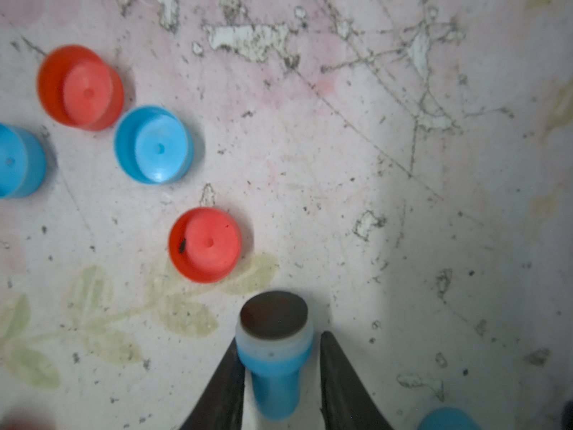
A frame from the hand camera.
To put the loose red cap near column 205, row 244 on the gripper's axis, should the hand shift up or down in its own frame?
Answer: Up
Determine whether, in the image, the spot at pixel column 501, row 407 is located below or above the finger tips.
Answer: Below
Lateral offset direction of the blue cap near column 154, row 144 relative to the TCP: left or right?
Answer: Left
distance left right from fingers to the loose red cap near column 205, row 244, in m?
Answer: Left by 0.030 meters
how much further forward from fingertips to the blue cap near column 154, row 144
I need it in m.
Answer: 0.029 meters
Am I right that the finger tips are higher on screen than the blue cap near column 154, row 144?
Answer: No
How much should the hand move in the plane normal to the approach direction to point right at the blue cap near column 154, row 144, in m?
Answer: Left by 0.049 meters, up by 0.068 meters
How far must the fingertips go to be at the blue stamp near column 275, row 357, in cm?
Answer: 2.3 centimeters
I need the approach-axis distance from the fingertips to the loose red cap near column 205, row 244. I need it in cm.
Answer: 1.5 centimeters
